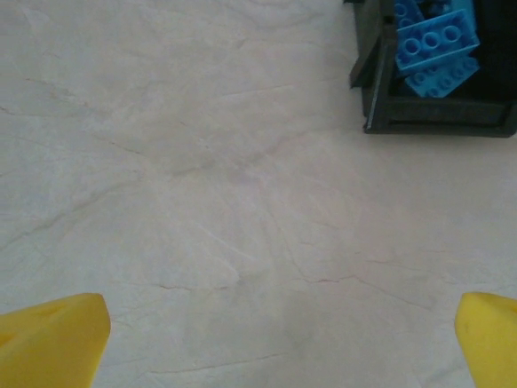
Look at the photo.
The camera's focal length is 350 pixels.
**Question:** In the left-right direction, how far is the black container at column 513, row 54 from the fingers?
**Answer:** right 0.178 m

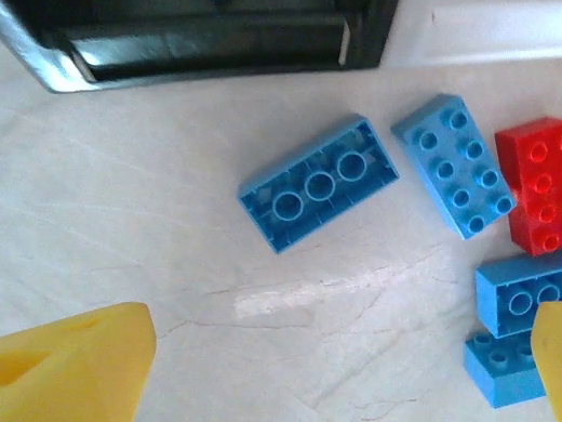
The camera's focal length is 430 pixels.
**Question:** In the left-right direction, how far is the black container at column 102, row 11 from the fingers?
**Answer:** left 0.096 m

